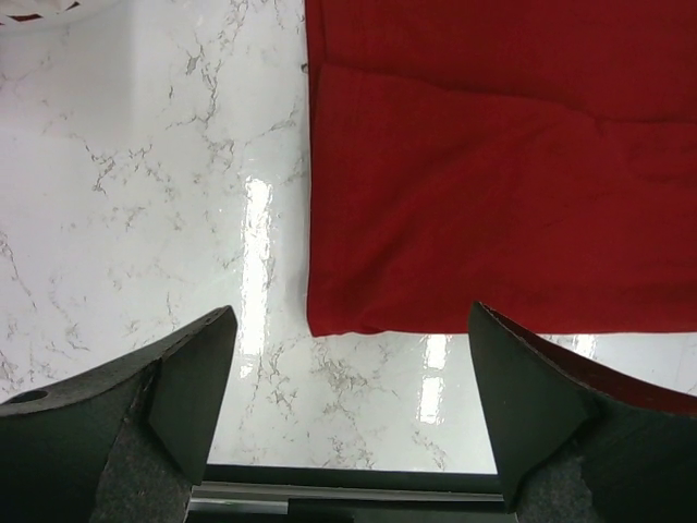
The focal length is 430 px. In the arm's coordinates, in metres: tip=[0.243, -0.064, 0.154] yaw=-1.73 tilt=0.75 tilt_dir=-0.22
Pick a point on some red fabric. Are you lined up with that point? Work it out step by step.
Red fabric: pixel (504, 146)
Going straight down, the gripper lands at: (339, 265)
Offset right in the image: about 0.108 m
Offset up in the image: about 0.077 m
Image right, in the arm's axes = (cos(yaw), sin(yaw)) = (cos(-1.73), sin(-1.73)) = (-0.159, -0.987)
Image up, in the arm's axes = (-sin(yaw), cos(yaw)) = (0.987, -0.159)
Move = offset right * image right + offset up * image up = 0.108 * (-0.159, -0.987) + 0.077 * (0.987, -0.159) = (0.059, -0.119) m
Target = tip + move = (0.243, -0.064) + (0.059, -0.119) = (0.302, -0.183) m
Distance to move = sqrt(0.059^2 + (-0.119)^2) = 0.133 m
Lined up (within 0.02 m)? 0.133 >= 0.02, so no
